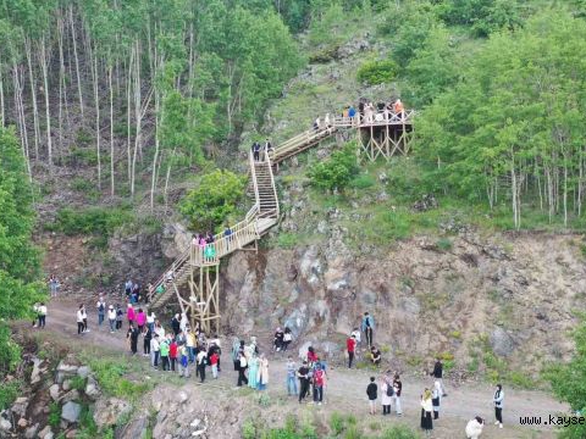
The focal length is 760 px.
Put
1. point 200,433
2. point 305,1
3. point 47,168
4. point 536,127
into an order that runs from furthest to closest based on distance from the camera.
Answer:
point 305,1, point 47,168, point 536,127, point 200,433

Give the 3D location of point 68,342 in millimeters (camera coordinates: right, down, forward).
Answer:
(-9245, 5065, 31512)

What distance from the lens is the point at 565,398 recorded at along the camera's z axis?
19665 millimetres

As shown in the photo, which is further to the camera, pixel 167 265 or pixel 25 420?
pixel 167 265

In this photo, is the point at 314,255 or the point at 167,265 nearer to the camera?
the point at 314,255

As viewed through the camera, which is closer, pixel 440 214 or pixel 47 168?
pixel 440 214

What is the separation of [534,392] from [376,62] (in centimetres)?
2564

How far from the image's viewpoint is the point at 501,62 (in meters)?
33.2

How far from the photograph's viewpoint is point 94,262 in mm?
40563

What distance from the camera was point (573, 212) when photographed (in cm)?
3183

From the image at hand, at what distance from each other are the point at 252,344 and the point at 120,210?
17756 mm

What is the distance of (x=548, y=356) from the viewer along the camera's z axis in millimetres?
27446

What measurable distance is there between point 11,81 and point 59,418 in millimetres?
31374

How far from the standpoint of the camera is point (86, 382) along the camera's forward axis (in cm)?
2887

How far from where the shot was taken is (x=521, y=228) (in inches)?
1216

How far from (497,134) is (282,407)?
13960 millimetres

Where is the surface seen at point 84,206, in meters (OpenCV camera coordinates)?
(-11.86, -0.73, 43.49)

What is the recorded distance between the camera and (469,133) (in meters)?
33.4

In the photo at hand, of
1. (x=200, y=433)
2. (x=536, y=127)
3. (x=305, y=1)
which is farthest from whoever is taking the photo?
(x=305, y=1)

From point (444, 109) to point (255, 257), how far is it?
34.6 feet

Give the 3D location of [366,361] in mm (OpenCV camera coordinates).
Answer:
(2801, 5392, 28775)

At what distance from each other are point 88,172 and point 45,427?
70.5ft

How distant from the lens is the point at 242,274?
33724mm
